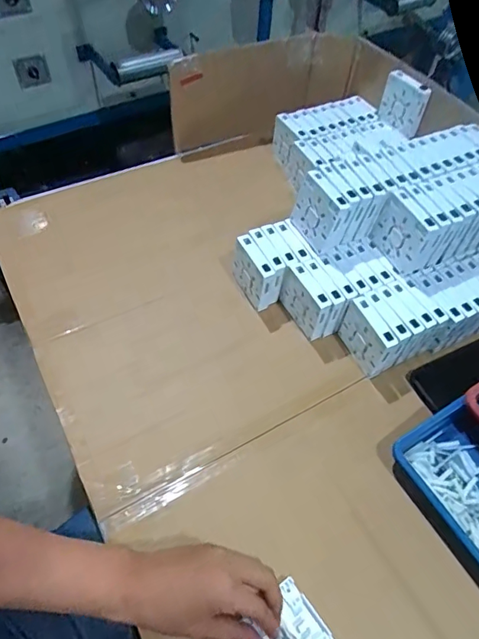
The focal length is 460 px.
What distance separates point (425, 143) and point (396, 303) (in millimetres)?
261

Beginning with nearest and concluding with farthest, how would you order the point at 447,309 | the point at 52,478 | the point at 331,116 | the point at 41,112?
the point at 447,309 < the point at 331,116 < the point at 52,478 < the point at 41,112

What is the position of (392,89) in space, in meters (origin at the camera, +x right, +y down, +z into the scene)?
(0.272, -0.407, 0.818)

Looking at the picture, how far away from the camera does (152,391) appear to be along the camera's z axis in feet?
2.155

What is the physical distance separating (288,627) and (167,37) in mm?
1615

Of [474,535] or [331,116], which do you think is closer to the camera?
[474,535]

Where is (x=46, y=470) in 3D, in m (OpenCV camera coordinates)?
(-0.554, 0.433, 1.325)

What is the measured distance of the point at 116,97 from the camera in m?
1.393

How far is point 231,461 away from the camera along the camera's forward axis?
589 mm

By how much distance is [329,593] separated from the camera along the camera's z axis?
56.9 centimetres

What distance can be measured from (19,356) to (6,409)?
6.48 inches

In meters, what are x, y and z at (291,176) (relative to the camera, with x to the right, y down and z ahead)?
(0.101, -0.275, 0.888)

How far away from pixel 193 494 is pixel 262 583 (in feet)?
0.536

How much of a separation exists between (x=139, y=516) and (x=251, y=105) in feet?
2.796

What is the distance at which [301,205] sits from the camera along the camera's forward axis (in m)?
0.676

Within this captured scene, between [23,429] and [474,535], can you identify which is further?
[23,429]

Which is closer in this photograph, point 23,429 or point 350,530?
point 350,530

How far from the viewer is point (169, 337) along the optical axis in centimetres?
71.6

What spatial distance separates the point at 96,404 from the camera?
62.6 cm

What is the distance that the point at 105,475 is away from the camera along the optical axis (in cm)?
56.1

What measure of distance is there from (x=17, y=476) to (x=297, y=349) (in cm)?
104.1

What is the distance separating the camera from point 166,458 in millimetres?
584

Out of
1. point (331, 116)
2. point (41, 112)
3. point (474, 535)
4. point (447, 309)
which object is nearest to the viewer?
point (474, 535)
